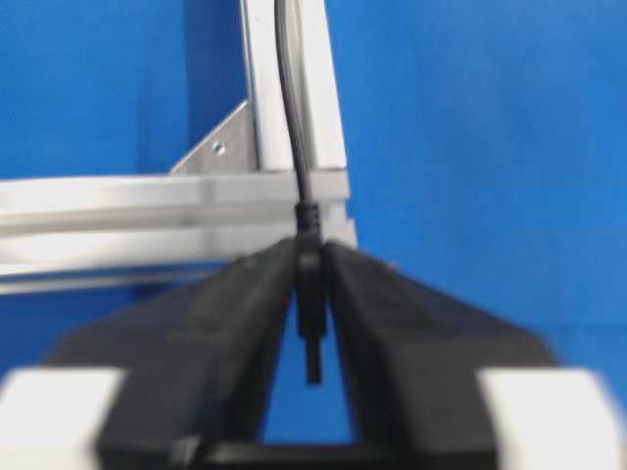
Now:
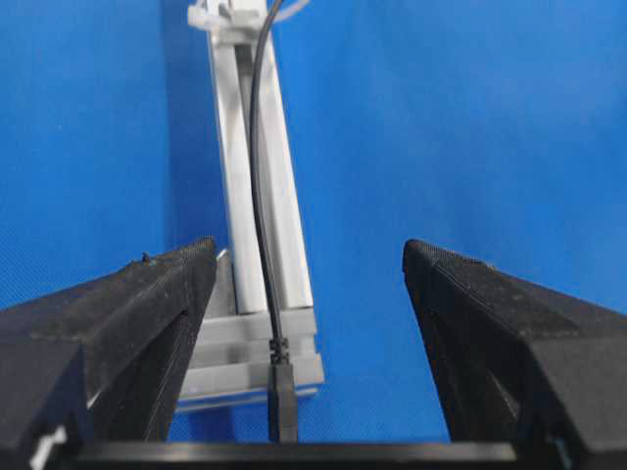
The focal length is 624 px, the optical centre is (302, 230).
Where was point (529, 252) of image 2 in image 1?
[581, 138]
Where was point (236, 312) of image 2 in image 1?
[258, 170]
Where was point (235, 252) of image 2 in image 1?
[257, 103]
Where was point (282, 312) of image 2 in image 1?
[311, 174]
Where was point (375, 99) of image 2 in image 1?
out of view
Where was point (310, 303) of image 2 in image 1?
[343, 164]
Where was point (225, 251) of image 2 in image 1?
[246, 102]
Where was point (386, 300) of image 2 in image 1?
[422, 178]
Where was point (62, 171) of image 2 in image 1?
[59, 14]
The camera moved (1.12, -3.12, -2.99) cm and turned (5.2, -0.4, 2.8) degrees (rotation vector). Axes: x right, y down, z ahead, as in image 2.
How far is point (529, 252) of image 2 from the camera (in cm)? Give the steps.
Match in image 1: (581, 138)
Lens distortion: small
Corrected for the turn = (581, 138) rotated by (-5.2, 0.4, -2.8) degrees = (580, 182)
Disparity in y = 182 − 252 = -70 px
Pixels from centre = 182 − 230 = -48 px
Depth = (focal length × move down − pixels from centre × move ahead) ÷ disparity = (624 × (-3.12) − (-48) × (-2.99)) ÷ (-70) = (-1946.88 − 143.52) ÷ (-70) = -2090.4 ÷ (-70) = 29.9 cm
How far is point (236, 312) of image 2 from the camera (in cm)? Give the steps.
Match in image 1: (258, 170)
Lens distortion: small
Corrected for the turn = (258, 170) rotated by (-5.2, 0.4, -2.8) degrees = (261, 229)
Disparity in y = 229 − 312 = -83 px
Pixels from centre = 229 − 230 = -1 px
Depth = (focal length × move down − pixels from centre × move ahead) ÷ disparity = (624 × (-3.12) − (-1) × (-2.99)) ÷ (-83) = (-1946.88 − 2.99) ÷ (-83) = -1949.87 ÷ (-83) = 23.5 cm
